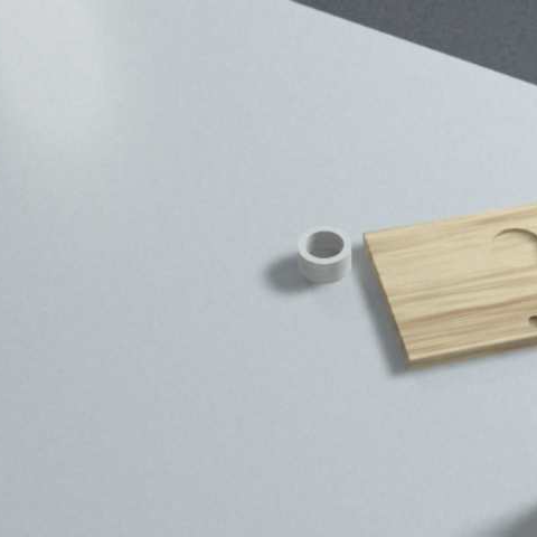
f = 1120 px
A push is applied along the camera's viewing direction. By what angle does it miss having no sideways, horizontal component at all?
44°.
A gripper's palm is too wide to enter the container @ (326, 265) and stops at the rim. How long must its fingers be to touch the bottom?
1.4 centimeters.
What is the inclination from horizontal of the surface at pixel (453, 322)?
0°.
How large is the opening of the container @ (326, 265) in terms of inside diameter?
2.4 centimeters.
